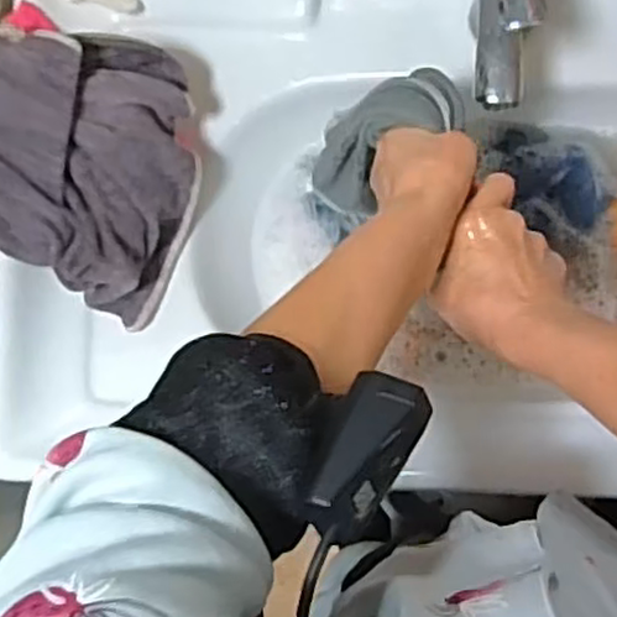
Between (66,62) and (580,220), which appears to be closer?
(66,62)

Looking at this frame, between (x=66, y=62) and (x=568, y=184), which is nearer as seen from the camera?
(x=66, y=62)

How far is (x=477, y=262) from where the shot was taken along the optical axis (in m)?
0.492

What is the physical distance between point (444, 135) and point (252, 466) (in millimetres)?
270

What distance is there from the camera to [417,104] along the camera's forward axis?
1.747 ft

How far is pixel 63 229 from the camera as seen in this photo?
2.239ft

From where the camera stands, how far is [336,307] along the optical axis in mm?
401

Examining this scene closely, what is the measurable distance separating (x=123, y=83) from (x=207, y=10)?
147 mm

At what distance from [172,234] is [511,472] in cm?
34.5

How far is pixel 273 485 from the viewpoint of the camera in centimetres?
33.1

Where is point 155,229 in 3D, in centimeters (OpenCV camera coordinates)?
(-11.9, -6.2, 72.2)

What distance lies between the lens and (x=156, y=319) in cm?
76.8

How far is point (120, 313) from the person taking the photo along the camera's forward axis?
29.65 inches

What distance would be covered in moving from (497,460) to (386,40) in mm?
379

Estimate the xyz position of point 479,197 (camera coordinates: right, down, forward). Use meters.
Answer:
(0.104, -0.067, 0.516)

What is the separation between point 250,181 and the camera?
0.806 meters

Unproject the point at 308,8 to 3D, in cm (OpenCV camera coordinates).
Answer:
(0.4, -26.1, 78.0)

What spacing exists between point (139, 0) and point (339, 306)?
500 mm

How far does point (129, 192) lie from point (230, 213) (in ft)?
0.397

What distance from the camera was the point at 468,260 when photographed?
0.496 meters
